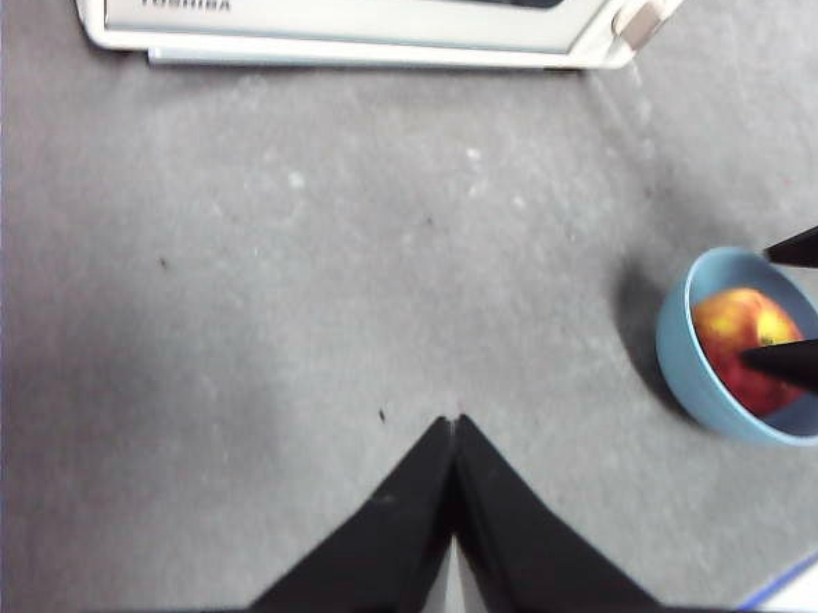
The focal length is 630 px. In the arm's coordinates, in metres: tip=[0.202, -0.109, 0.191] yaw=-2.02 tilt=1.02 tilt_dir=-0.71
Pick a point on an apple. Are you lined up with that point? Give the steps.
Apple: at (738, 321)
Where the gripper would land if lowered straight down: (290, 585)
Error right in the picture: about 0.219 m
Error up in the picture: about 0.139 m
Picture right, in the arm's axes = (cos(yaw), sin(yaw)) = (cos(-2.02), sin(-2.02)) = (-0.434, -0.901)
Picture up, in the arm's axes = (-sin(yaw), cos(yaw)) = (0.901, -0.434)
Move = error right * picture right + error up * picture up = 0.219 * (-0.434, -0.901) + 0.139 * (0.901, -0.434) = (0.030, -0.258) m
Target = tip + move = (0.202, -0.109) + (0.030, -0.258) = (0.232, -0.367) m
Length of the move = sqrt(0.030^2 + (-0.258)^2) = 0.260 m
Lined up (within 0.02 m)? 0.260 >= 0.02, so no
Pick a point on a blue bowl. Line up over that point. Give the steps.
Blue bowl: at (811, 419)
Where the gripper would land if lowered straight down: (290, 585)
Error right in the picture: about 0.276 m
Error up in the picture: about 0.097 m
Picture right, in the arm's axes = (cos(yaw), sin(yaw)) = (cos(-2.02), sin(-2.02)) = (-0.434, -0.901)
Picture up, in the arm's axes = (-sin(yaw), cos(yaw)) = (0.901, -0.434)
Move = error right * picture right + error up * picture up = 0.276 * (-0.434, -0.901) + 0.097 * (0.901, -0.434) = (-0.032, -0.291) m
Target = tip + move = (0.202, -0.109) + (-0.032, -0.291) = (0.170, -0.400) m
Length of the move = sqrt((-0.032)^2 + (-0.291)^2) = 0.293 m
Already lined up (within 0.02 m)? 0.293 >= 0.02, so no
